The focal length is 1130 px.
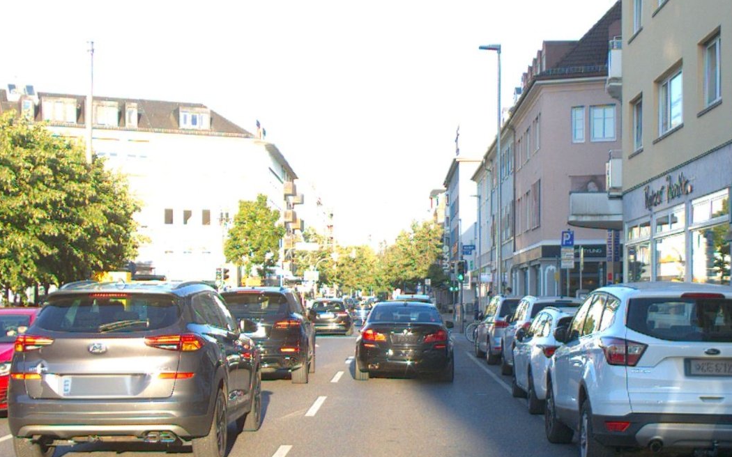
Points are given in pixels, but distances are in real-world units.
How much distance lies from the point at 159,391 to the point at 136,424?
12.6 inches

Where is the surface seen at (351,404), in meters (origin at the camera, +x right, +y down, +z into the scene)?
(-0.22, 2.47, 16.53)

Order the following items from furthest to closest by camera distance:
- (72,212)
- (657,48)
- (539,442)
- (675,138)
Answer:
(72,212), (657,48), (675,138), (539,442)

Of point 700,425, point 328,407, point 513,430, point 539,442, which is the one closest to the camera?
point 700,425

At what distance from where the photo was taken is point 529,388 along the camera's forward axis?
16154mm

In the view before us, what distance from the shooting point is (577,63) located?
52533 millimetres

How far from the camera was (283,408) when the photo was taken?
15.9 m

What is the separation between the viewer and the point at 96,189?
1712 inches

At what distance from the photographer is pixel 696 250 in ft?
83.2

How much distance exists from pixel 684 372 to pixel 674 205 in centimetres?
1898

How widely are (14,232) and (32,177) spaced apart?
180 cm

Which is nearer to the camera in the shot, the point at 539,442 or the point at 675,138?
the point at 539,442

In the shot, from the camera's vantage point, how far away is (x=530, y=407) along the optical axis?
638 inches

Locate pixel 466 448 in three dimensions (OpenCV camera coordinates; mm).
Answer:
(1042, 2182, 11579)

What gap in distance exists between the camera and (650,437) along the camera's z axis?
29.2 ft

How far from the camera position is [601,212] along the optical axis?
109ft

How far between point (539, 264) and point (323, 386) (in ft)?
118

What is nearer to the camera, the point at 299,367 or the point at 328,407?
the point at 328,407

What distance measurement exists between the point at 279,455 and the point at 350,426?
259cm

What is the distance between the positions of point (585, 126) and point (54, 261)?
24.6 m

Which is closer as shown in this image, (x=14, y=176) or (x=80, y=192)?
(x=14, y=176)

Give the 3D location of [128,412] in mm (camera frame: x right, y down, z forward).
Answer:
(-2005, 1483, 9551)

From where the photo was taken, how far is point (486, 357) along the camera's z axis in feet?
98.3
